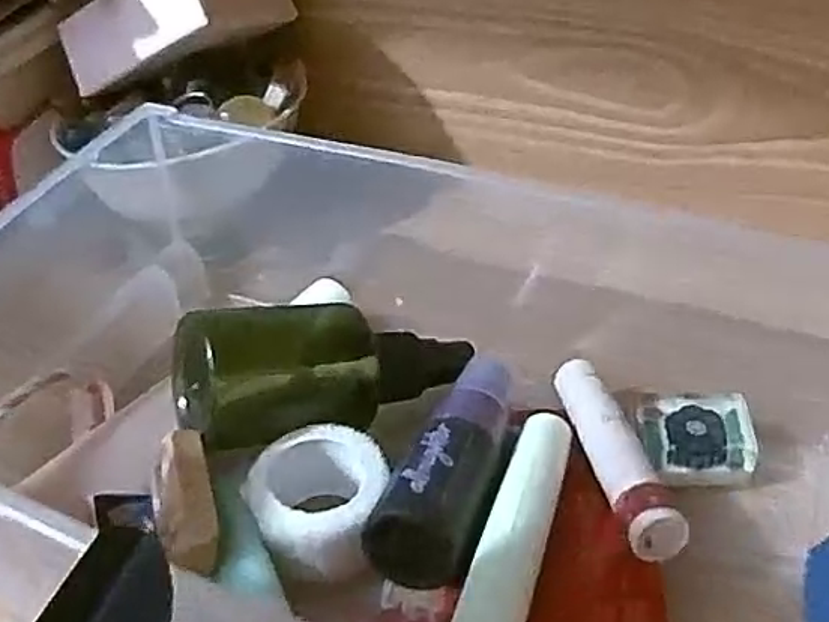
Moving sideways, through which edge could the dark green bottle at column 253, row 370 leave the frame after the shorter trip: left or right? Left
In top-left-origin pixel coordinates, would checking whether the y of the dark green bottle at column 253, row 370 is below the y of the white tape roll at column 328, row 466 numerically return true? Yes
